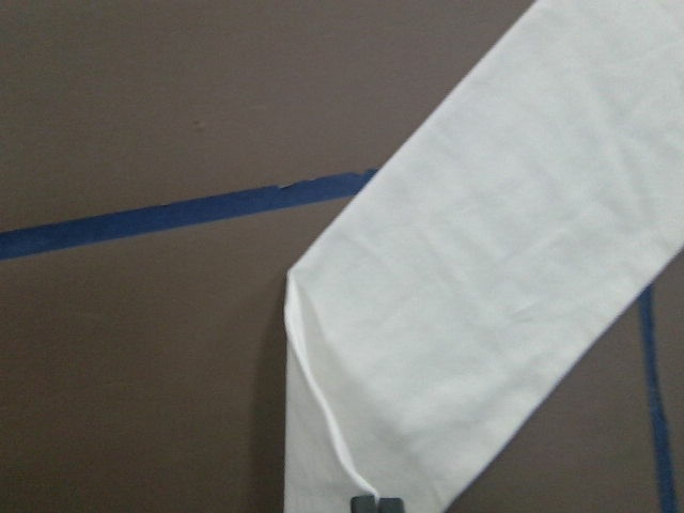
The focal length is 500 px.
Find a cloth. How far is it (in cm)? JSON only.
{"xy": [524, 216], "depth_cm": 22.6}
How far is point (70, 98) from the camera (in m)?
0.184
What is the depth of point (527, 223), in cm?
22.6
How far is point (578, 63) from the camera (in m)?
0.230
